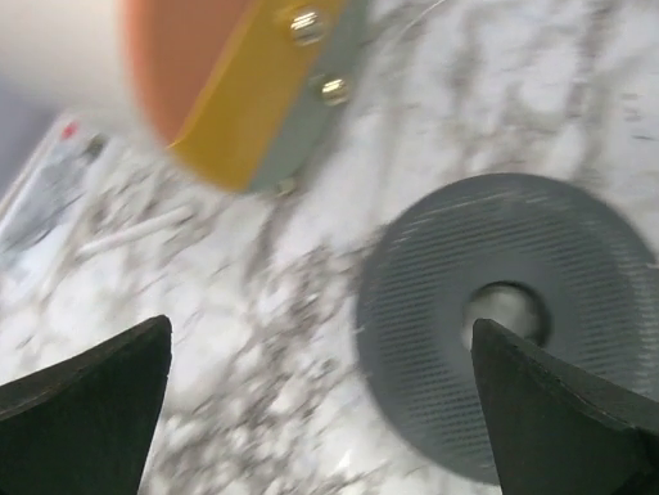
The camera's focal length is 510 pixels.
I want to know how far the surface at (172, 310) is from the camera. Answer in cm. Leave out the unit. 45
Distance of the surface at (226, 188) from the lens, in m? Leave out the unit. 0.34
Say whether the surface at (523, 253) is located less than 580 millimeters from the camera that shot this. Yes.
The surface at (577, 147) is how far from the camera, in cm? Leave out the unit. 39
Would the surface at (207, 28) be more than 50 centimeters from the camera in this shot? No.
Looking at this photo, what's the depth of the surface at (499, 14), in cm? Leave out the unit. 43
